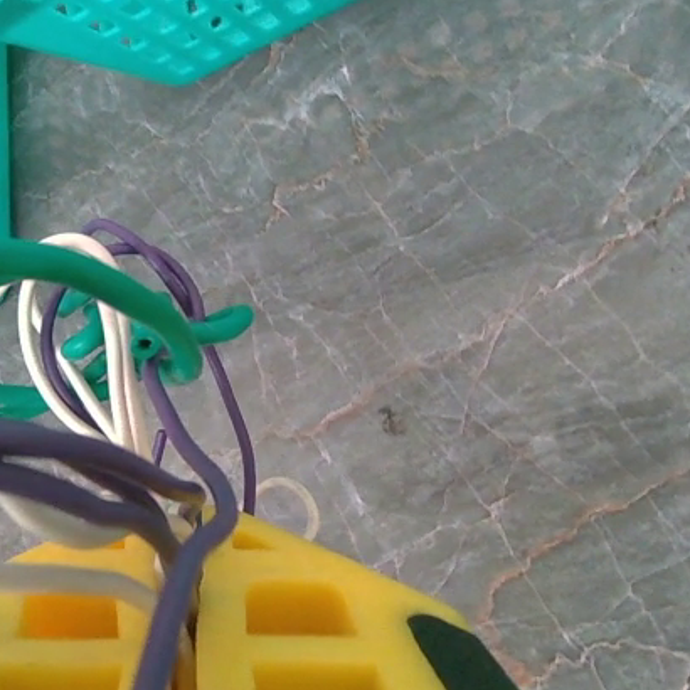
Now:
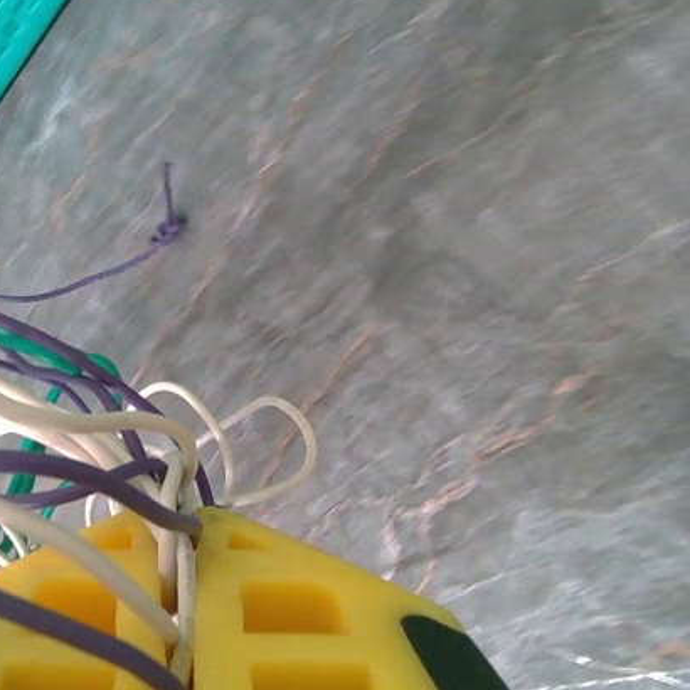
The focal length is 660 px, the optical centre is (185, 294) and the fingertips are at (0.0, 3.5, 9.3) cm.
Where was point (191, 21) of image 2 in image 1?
[556, 54]
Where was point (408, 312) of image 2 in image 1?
out of view
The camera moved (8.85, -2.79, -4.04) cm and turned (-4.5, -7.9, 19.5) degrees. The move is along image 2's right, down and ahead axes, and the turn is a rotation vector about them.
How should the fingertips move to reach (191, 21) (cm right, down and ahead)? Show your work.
Match in image 1: (556, 54)
Lens distortion: small
With the camera's turn undone = (556, 54) rotated by (4.5, 7.9, -19.5) degrees = (575, -172)
Parallax in x = 575 − 191 = 384 px
Pixels from centre = 575 − 185 = 390 px
Depth = (focal length × move right − pixels from centre × move ahead) / parallax = (660 × 8.85 − 390 × (-4.04)) / 384 = (5841 − (-1575.6)) / 384 = 7416.6 / 384 = 19.3 cm
Right of the camera = (x − centre x) × depth / focal length = (191 − 185) × 19.3 / 660 = 0.2 cm
Down from the camera = (y − centre y) × depth / focal length = (21 − 294) × 19.3 / 660 = -8.0 cm
From the fingertips = (right, down, depth) − fingertips = (0.2, -8.0, 19.3) − (0.0, 3.5, 9.3) = (0.2, -11.5, 10.0) cm
Between the fingers? no
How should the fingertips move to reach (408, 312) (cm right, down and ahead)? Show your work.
Match in image 1: out of view, so can't triangulate
Depth by eye ≈ 15.4 cm
Right of the camera = (x − centre x) × depth / focal length = (408 − 185) × 15.4 / 660 = 5.2 cm
Down from the camera = (y − centre y) × depth / focal length = (312 − 294) × 15.4 / 660 = 0.4 cm
From the fingertips = (right, down, depth) − fingertips = (5.2, 0.4, 15.4) − (0.0, 3.5, 9.3) = (5.2, -3.1, 6.1) cm
Between the fingers? no
